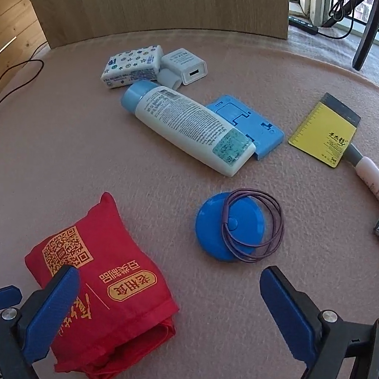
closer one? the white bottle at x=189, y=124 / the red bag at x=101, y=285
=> the red bag
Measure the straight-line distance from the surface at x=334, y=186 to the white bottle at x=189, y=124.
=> 5 inches
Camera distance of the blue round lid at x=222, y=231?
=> 6 inches
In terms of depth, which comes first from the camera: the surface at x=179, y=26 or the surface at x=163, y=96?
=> the surface at x=163, y=96
